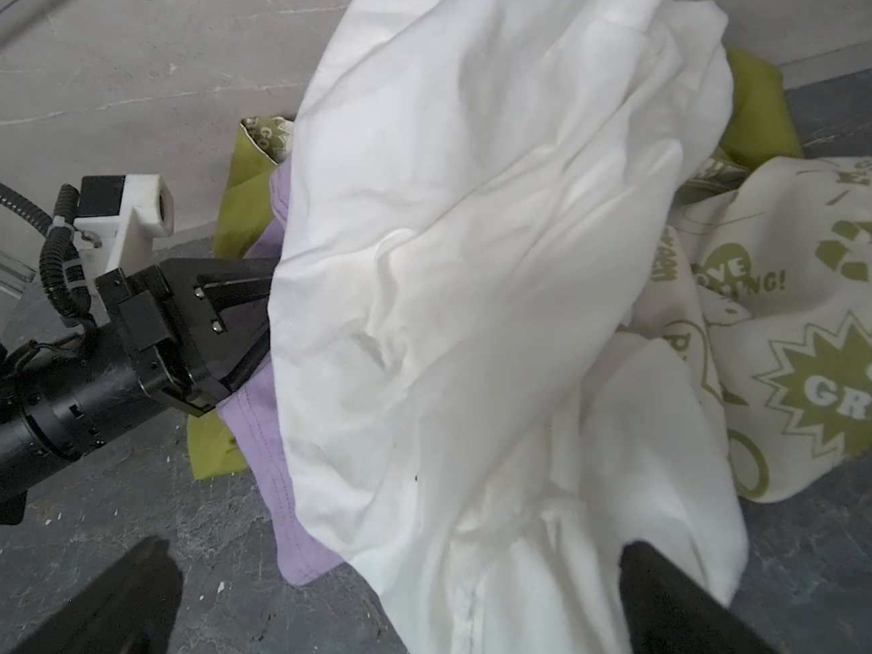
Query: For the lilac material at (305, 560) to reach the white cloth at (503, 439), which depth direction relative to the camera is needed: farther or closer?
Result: closer
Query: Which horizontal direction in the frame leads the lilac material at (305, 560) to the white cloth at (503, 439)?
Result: right
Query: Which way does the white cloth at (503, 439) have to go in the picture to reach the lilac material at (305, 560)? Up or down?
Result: down
